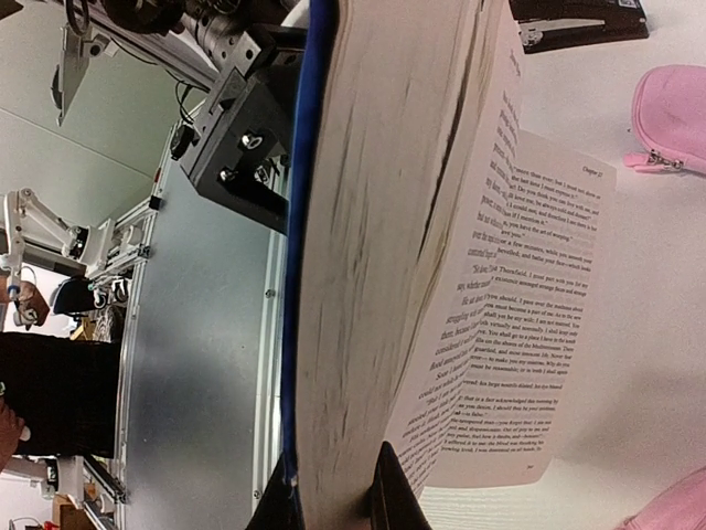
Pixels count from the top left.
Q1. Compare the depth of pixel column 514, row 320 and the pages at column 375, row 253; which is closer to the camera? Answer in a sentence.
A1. The pages at column 375, row 253 are in front.

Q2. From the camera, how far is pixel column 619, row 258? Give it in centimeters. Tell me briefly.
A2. Around 24.2 centimeters.

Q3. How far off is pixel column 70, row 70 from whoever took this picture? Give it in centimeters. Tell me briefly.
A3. Roughly 53.4 centimeters.

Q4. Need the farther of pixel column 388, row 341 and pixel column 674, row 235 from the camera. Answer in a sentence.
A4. The farther one is pixel column 674, row 235.

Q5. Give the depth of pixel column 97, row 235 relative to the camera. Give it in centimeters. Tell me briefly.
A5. About 89.0 centimeters.

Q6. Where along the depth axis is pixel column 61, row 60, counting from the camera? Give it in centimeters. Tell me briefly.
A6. Roughly 47.2 centimeters from the viewpoint.

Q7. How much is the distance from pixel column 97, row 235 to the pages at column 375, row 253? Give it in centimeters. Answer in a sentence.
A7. I get 107.5 centimeters.

